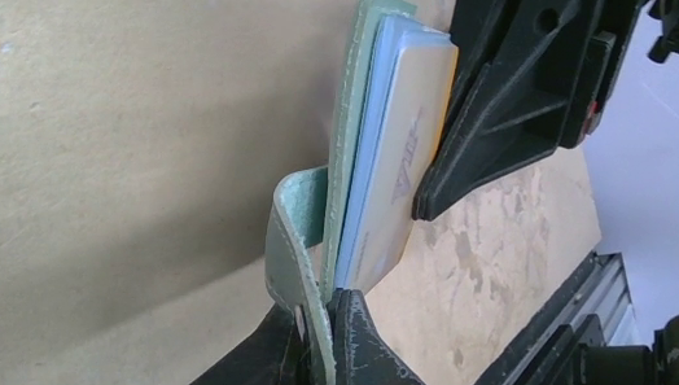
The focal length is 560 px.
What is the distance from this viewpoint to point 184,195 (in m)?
0.212

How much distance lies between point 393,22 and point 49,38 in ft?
0.381

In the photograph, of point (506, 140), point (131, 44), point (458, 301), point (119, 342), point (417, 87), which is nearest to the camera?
point (417, 87)

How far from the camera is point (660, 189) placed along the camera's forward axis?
70.7cm

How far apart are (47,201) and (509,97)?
6.40 inches

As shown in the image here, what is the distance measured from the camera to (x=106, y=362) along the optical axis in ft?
0.581

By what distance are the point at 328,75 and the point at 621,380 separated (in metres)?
0.379

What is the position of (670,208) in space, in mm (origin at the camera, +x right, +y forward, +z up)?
(427, 704, -20)

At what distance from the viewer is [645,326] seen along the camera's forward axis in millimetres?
749

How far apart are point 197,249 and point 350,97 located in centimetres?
10.7

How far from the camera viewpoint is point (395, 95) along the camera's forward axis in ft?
0.469

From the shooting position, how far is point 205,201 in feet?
0.720

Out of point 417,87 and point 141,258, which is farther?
point 141,258

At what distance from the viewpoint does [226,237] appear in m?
0.224

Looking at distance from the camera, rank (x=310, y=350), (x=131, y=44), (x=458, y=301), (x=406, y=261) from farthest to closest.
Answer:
1. (x=458, y=301)
2. (x=406, y=261)
3. (x=131, y=44)
4. (x=310, y=350)

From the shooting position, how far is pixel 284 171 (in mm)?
258

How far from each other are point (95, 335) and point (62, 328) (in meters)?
0.011

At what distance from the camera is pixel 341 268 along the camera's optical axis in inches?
5.60

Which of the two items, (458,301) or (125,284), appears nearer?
(125,284)

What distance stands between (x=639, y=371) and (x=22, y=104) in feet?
1.622

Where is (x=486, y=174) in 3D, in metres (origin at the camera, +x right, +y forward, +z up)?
(0.059, 0.224, 0.007)

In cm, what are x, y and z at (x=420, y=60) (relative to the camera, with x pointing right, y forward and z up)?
(2.2, 15.1, 3.6)

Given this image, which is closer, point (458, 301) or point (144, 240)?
point (144, 240)
